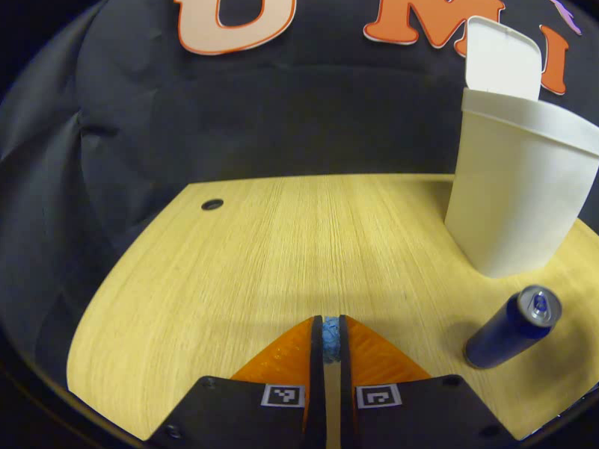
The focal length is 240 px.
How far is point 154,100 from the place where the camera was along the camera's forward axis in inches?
23.47

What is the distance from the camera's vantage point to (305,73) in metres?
0.580

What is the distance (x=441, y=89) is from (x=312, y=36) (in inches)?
18.35

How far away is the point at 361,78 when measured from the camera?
582 millimetres

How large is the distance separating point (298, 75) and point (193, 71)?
34.1 cm

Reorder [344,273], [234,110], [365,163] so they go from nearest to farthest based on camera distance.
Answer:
[344,273] → [234,110] → [365,163]

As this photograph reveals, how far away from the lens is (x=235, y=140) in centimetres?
71.6

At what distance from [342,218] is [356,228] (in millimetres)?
58

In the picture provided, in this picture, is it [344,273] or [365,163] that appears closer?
[344,273]

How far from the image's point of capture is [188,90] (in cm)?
59.5

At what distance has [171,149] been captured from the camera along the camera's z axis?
2.367 ft

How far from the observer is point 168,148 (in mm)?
716

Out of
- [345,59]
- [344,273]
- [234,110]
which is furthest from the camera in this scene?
[234,110]

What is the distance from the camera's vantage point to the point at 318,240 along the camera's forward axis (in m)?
0.550

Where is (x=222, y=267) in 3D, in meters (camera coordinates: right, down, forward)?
(-0.172, 0.107, 0.506)

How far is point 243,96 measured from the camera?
2.045 feet

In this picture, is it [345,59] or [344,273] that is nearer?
[344,273]

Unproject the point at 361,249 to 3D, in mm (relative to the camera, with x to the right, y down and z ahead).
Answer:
(135, 64, 508)

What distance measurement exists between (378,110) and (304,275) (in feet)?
1.984

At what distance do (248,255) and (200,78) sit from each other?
0.629 metres

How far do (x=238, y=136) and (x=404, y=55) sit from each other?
0.610 metres

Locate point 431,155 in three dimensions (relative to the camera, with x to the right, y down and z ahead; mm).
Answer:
(477, -288, 748)
